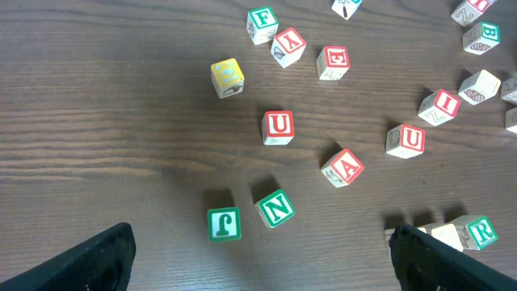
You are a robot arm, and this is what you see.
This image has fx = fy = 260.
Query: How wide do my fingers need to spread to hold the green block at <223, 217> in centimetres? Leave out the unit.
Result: 3.0
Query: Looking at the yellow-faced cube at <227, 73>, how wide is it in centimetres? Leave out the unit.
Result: 3.5
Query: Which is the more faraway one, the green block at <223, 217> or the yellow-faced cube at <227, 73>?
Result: yellow-faced cube
